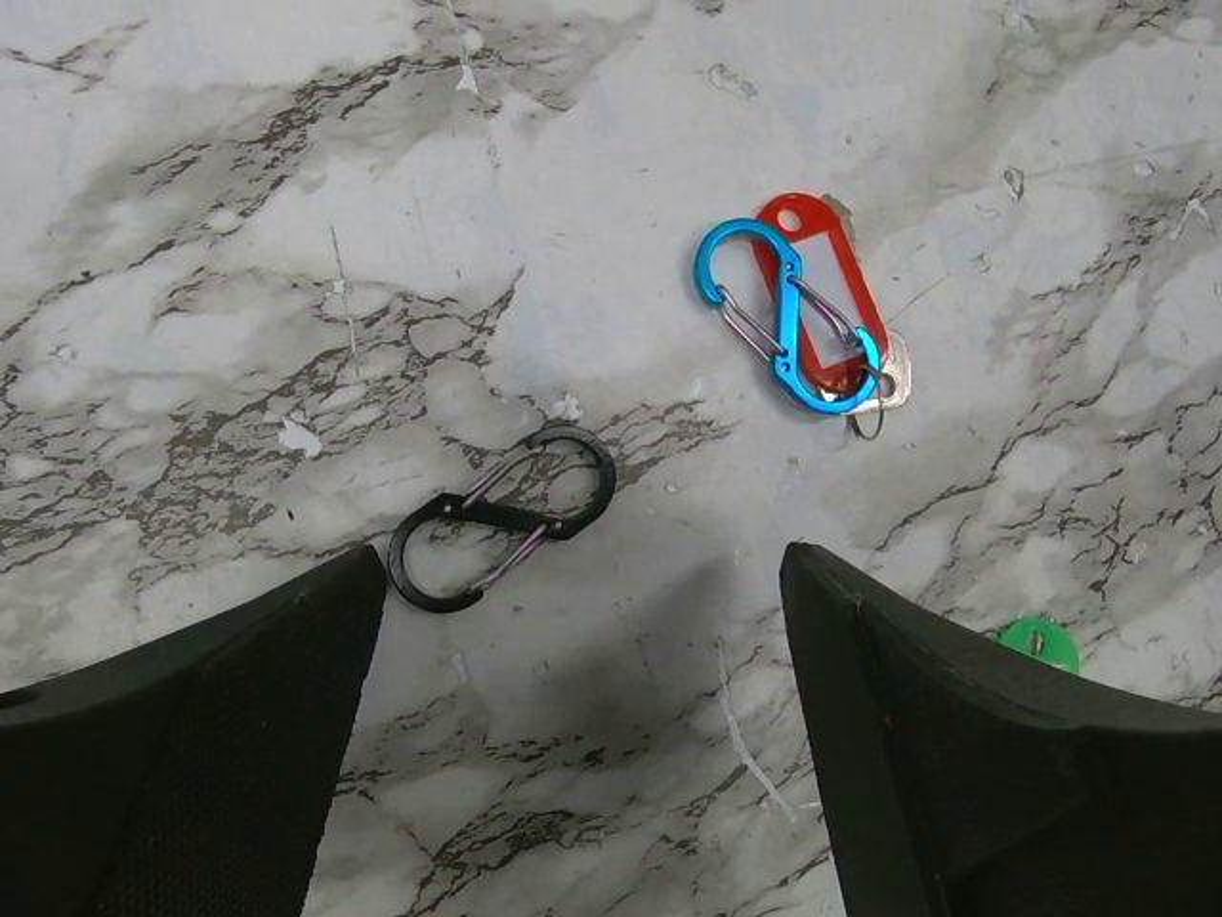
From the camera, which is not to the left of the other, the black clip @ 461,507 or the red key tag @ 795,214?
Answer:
The red key tag.
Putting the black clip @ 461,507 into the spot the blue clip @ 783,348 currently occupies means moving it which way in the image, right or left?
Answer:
Right.
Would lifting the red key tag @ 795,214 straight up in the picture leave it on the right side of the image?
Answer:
Yes.
